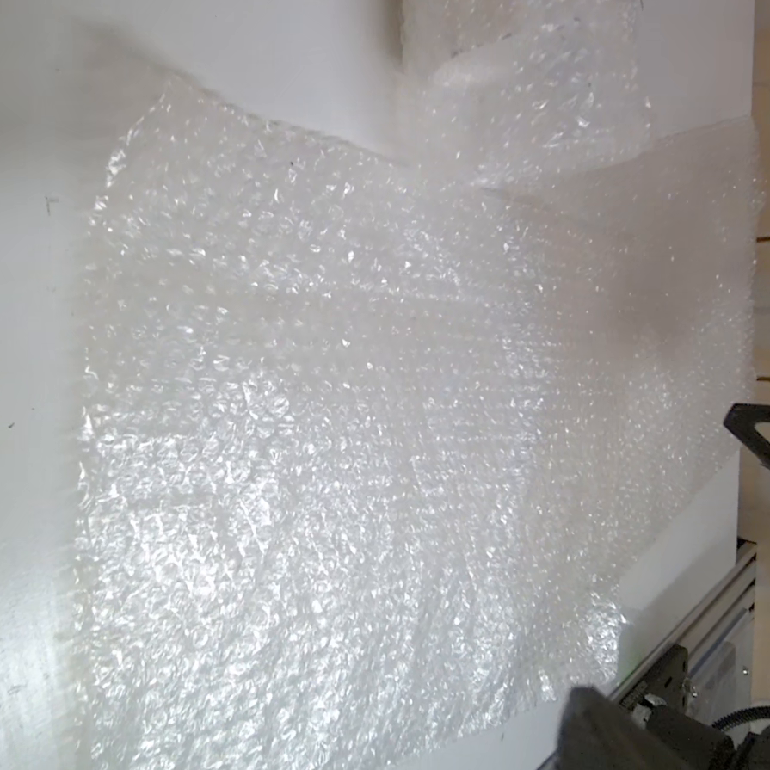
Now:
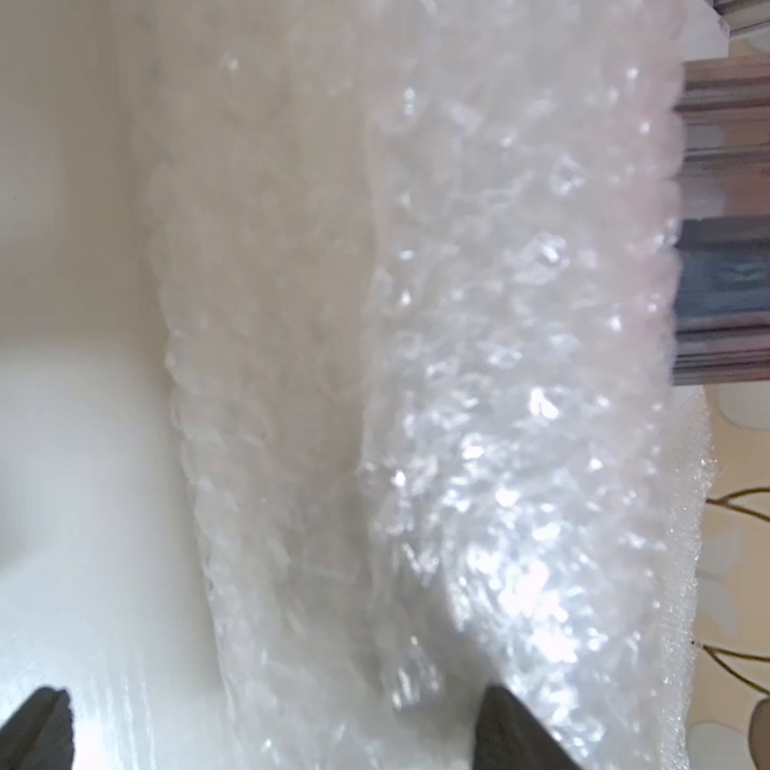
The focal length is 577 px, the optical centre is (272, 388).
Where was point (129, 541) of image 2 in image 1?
out of view
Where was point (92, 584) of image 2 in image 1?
out of view
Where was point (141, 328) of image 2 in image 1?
out of view
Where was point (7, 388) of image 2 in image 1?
out of view
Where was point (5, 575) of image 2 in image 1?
out of view
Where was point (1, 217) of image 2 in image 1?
out of view
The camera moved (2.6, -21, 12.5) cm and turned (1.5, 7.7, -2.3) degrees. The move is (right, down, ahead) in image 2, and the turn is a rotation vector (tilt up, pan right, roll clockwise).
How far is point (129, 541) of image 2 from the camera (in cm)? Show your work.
In image 1: out of view, so can't triangulate
Estimated depth: about 13.0 cm
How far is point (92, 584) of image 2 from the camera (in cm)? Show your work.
In image 1: out of view, so can't triangulate
Estimated depth: about 12.5 cm
